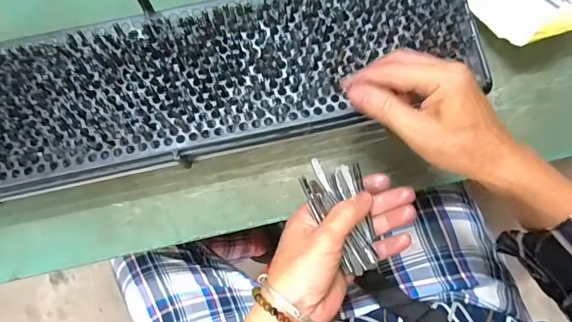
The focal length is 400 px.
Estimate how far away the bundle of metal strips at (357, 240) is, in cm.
32.6
